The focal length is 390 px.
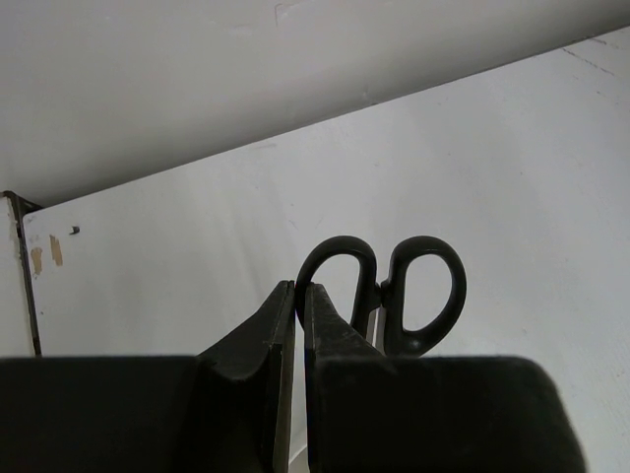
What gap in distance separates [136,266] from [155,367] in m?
0.347

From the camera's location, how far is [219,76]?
318mm

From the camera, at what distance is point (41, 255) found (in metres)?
0.350

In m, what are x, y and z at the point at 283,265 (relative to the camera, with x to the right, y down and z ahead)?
(-0.031, 0.021, 0.344)

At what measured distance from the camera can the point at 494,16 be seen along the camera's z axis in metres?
0.369

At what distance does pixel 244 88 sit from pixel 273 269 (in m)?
0.163

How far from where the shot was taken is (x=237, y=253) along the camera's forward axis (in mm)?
347

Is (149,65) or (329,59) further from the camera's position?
(329,59)

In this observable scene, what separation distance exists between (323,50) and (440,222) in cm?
18.4

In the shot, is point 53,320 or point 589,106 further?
point 589,106

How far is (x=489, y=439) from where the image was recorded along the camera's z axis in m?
0.029

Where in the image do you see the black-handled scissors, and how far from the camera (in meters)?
(423, 290), 0.337 meters

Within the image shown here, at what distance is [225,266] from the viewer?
344 mm

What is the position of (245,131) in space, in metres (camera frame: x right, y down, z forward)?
(-0.072, -0.111, 0.386)

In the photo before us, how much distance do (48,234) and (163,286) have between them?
124 millimetres

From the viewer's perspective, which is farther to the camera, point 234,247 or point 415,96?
point 415,96

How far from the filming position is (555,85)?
0.389 m

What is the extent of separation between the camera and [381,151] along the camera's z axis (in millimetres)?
372
